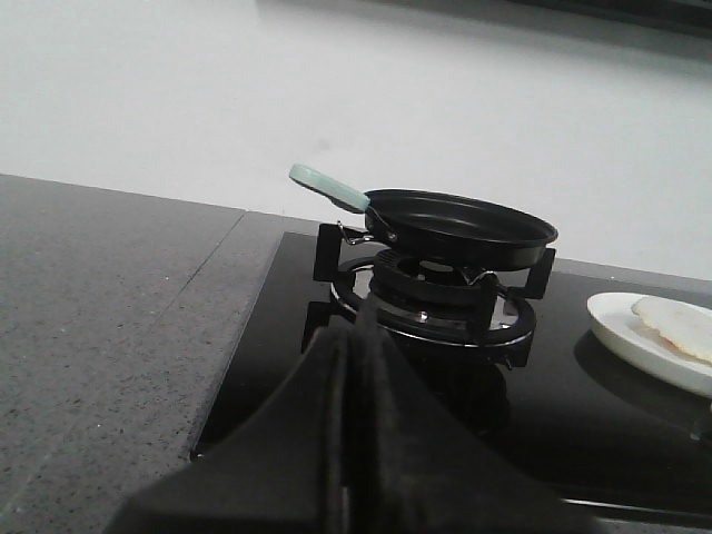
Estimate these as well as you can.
In this photo, of pixel (148,376) and pixel (512,156), the more distant one is pixel (512,156).
From the lens, pixel (673,180) is about 74.2 cm away.
Straight-line distance, pixel (300,208) to pixel (512,156): 29.1 cm.
Measured from the camera, the farther of pixel (315,134) and pixel (336,313) is pixel (315,134).
The straight-line distance between pixel (315,134) and pixel (148,376) is 45.7 cm.
